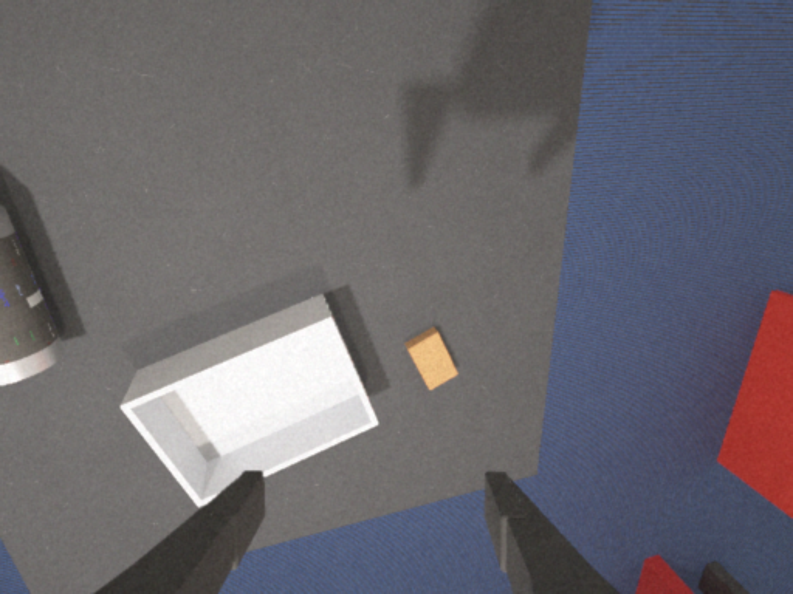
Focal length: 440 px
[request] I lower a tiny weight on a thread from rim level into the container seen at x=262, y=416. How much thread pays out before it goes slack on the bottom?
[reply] 2.0 inches
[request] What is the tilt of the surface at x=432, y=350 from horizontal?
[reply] 0°
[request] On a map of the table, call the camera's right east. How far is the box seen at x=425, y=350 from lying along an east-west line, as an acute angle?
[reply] 65°
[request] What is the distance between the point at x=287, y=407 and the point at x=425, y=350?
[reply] 6.1 inches
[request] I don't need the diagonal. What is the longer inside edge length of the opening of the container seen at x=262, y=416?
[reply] 6.8 inches
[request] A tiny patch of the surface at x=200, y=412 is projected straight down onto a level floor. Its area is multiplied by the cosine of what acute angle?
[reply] 0°
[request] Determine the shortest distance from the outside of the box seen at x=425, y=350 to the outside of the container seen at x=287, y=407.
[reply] 2.3 inches
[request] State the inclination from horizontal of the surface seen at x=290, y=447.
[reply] 90°
